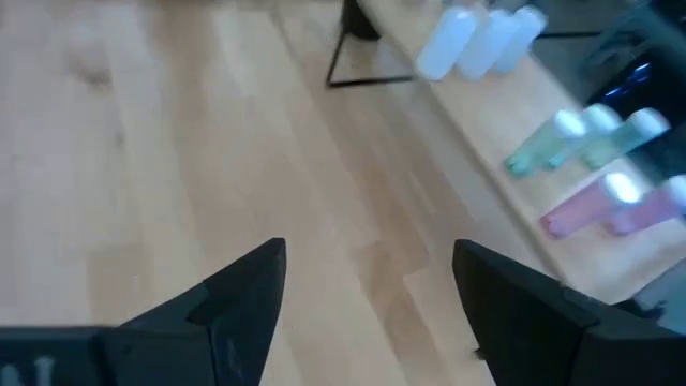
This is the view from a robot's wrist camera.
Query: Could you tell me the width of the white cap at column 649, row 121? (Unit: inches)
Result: Around 1.1 inches across.
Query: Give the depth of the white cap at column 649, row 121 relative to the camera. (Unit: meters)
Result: The camera is 0.305 meters from the white cap at column 649, row 121.
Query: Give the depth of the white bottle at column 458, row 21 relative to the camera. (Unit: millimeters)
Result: Depth: 301 millimeters.
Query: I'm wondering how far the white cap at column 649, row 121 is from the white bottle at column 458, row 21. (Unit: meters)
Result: The distance is about 0.192 meters.
